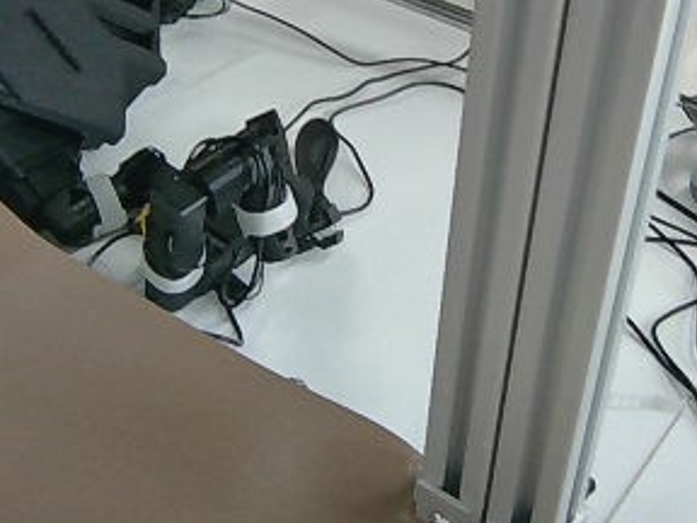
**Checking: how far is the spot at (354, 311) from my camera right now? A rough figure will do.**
0.74 metres

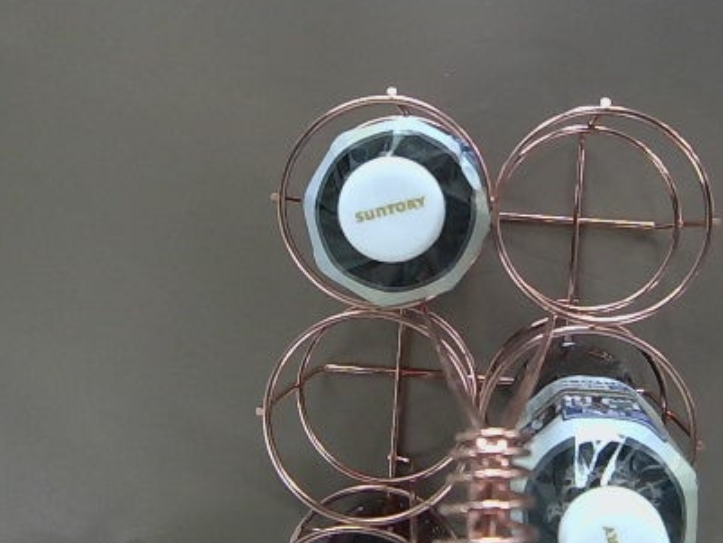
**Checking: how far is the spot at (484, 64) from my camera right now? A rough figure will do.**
0.44 metres

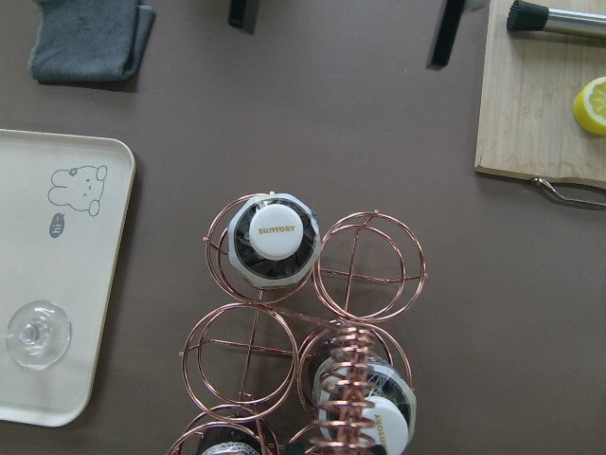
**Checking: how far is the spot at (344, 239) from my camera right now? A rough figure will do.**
0.47 metres

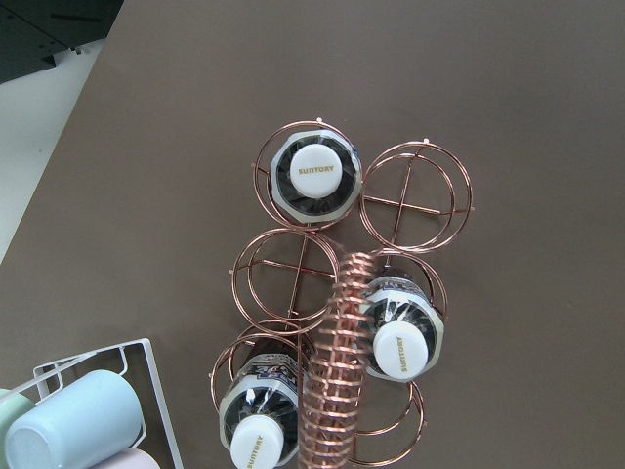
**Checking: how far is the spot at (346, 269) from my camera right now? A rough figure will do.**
0.28 metres

